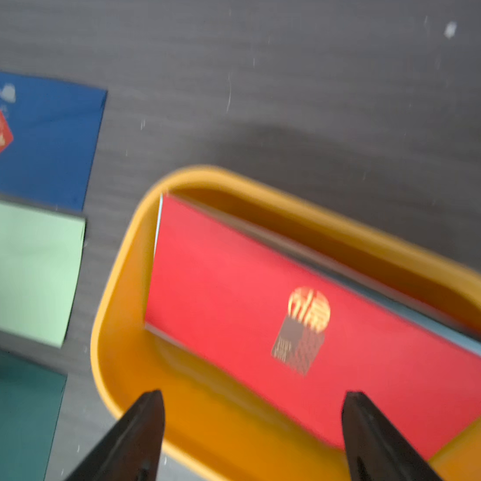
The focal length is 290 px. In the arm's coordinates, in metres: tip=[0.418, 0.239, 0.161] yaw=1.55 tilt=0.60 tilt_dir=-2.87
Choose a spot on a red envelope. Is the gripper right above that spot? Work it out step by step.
Red envelope: pixel (230, 301)
Where the gripper would land: (291, 342)
Offset right in the image: about -0.039 m
Offset up in the image: about 0.022 m
Image right, in the arm's axes = (cos(yaw), sin(yaw)) = (cos(1.55), sin(1.55)) = (0.021, 1.000)
Image up, in the arm's axes = (-sin(yaw), cos(yaw)) = (-1.000, 0.021)
Move = offset right * image right + offset up * image up = -0.039 * (0.021, 1.000) + 0.022 * (-1.000, 0.021) = (-0.023, -0.039) m
New position = tip + move = (0.418, 0.239) + (-0.023, -0.039) = (0.395, 0.200) m
Length of the move = sqrt((-0.023)^2 + (-0.039)^2) = 0.045 m
Lined up (within 0.02 m)? 0.045 >= 0.02, so no
